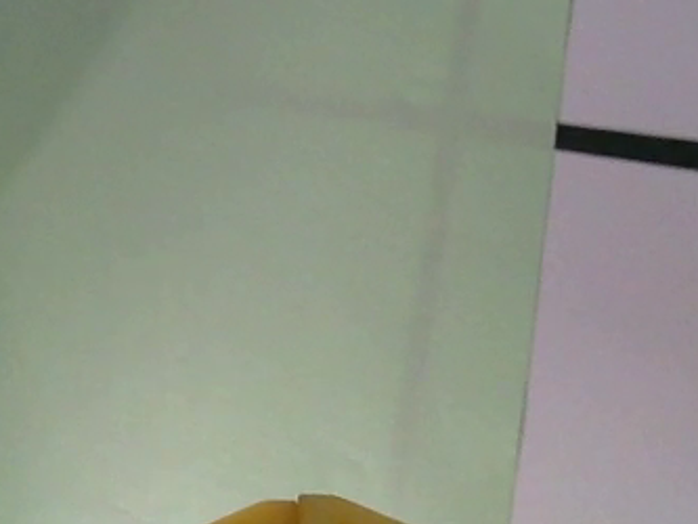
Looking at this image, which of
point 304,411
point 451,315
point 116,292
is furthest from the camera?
point 116,292

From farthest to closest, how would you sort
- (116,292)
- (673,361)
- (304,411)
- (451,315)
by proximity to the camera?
1. (116,292)
2. (304,411)
3. (451,315)
4. (673,361)

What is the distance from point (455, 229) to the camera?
134mm

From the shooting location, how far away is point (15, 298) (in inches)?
7.21

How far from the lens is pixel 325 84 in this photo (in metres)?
0.148

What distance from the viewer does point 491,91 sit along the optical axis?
0.421ft

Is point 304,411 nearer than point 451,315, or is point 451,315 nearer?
point 451,315

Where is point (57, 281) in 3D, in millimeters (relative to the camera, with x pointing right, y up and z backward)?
(-65, -4, -181)

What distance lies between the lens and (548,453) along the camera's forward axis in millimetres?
128

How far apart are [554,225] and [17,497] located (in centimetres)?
14.5

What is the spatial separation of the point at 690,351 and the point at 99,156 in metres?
0.120

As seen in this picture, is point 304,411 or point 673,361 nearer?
point 673,361

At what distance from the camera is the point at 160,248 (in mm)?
172

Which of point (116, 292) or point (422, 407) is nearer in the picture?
point (422, 407)

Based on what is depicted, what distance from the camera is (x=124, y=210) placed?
6.85 inches

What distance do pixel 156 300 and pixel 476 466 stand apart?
7.7cm

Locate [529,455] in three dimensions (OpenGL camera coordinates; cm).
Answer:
(2.7, -3.0, -13.0)

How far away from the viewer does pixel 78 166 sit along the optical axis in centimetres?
17.4

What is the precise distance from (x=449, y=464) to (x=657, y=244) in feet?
0.162

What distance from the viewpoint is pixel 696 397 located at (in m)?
0.114

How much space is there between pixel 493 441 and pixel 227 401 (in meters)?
0.059

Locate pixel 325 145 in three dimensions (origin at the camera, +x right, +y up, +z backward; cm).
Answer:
(-0.4, 2.1, -14.9)
